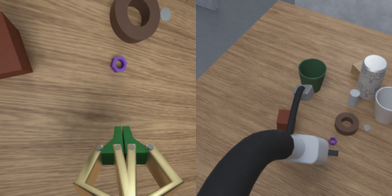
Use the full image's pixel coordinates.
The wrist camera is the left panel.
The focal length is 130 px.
Depth reading at the nut at (122, 62)? -> approx. 7.1 inches
Of the point at (155, 26) and the point at (2, 60), which has the smaller depth? -> the point at (2, 60)
Let me know the depth of the coin at (165, 14). -> approx. 7.5 inches
Estimate the distance from the camera to the point at (98, 26). -> approx. 6.7 inches
the depth at the point at (55, 125)? -> approx. 6.9 inches
How much more distant from the viewpoint is the point at (137, 183) than the point at (86, 111)? -> approx. 1.5 inches
